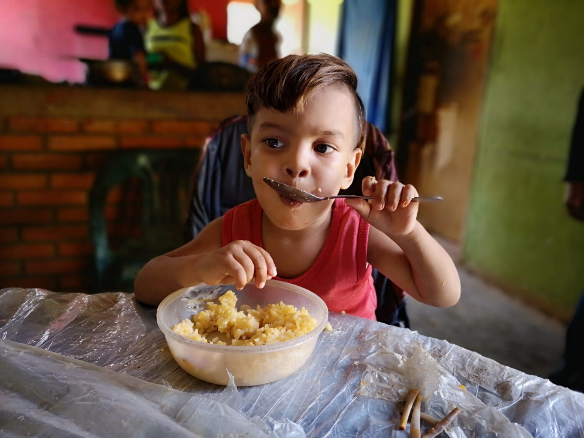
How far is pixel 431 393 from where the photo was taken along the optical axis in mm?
705

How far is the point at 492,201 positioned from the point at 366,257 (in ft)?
8.26

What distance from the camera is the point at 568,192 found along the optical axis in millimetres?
2572

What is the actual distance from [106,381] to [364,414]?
413 millimetres

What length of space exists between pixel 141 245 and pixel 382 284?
177 cm

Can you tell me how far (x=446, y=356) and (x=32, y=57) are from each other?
2711 millimetres

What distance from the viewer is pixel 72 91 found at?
2.61 meters

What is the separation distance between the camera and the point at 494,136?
3.23 meters

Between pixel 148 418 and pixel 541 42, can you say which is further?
pixel 541 42

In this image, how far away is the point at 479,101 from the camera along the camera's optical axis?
357cm

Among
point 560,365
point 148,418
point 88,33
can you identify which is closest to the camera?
point 148,418

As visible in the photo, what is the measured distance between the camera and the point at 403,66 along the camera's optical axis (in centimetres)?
417

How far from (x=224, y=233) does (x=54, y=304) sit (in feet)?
1.47

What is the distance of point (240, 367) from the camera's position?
2.35ft

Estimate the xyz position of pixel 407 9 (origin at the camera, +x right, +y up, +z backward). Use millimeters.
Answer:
(1070, 1945, -4035)

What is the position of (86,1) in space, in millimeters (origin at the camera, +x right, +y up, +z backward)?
(-1197, 1270, -2539)

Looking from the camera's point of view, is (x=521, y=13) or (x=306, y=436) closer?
(x=306, y=436)

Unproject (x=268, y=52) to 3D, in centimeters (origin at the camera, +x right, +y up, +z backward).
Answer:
(-16, 117, -306)

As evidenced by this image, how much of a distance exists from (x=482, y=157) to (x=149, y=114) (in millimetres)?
2479

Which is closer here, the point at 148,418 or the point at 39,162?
the point at 148,418

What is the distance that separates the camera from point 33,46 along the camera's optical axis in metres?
2.49

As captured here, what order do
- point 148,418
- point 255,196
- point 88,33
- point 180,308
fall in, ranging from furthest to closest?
1. point 88,33
2. point 255,196
3. point 180,308
4. point 148,418

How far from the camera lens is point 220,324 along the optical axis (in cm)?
86
